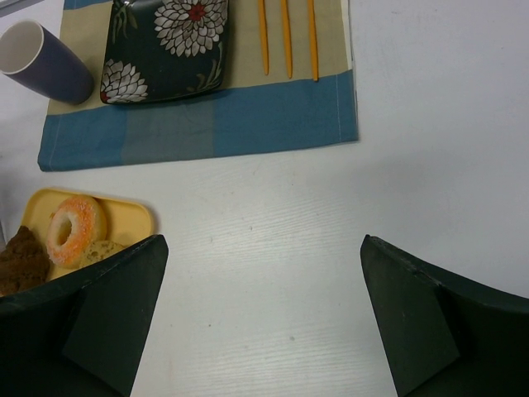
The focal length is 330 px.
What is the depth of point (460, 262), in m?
0.325
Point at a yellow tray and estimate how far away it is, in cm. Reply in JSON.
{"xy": [131, 222], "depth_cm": 43.3}
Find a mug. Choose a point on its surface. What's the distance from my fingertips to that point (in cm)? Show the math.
Where the fingertips would meet: at (261, 242), depth ≈ 14.9 cm
Mug: at (35, 59), depth ≈ 40.4 cm
Forward = object depth - fingertip depth = 40.4 - 14.9 = 25.5 cm
Right of the fingertips ≈ -28.4 cm
Down from the fingertips ≈ -19.3 cm
Distance = √(forward² + right² + down²) = √(25.5² + (-28.4)² + (-19.3)²) = 42.8 cm
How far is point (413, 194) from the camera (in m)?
0.350
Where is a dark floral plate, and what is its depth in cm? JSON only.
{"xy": [166, 45], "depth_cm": 47.1}
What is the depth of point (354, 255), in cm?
35.4
